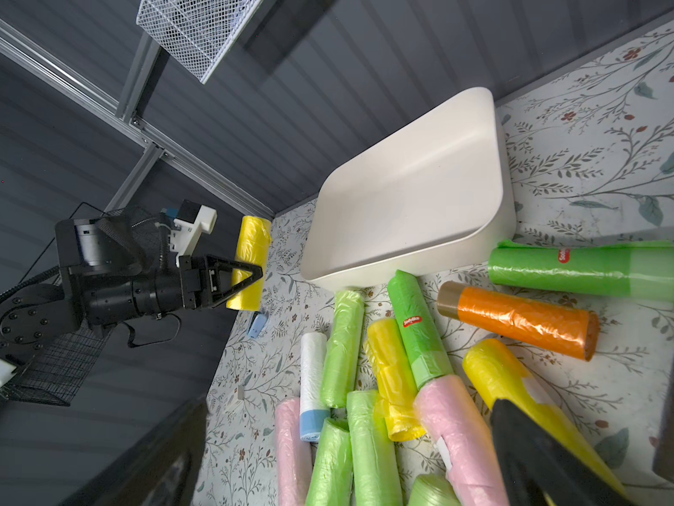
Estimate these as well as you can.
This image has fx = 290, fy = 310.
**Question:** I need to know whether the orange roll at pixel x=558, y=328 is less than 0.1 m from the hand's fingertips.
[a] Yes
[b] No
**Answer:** [b] No

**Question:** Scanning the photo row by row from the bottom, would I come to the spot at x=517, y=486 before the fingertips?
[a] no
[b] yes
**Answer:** [b] yes

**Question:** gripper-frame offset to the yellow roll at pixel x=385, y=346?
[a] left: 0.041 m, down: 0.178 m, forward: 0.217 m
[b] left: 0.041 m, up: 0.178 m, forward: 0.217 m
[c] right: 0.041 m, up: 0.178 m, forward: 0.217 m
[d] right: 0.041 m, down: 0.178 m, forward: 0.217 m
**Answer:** [d] right: 0.041 m, down: 0.178 m, forward: 0.217 m

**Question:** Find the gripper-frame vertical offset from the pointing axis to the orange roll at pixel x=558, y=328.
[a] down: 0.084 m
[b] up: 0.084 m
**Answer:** [a] down: 0.084 m

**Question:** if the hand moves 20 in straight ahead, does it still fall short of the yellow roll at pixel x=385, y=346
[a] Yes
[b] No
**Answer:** [b] No

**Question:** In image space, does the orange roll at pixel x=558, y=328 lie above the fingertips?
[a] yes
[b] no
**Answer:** [a] yes

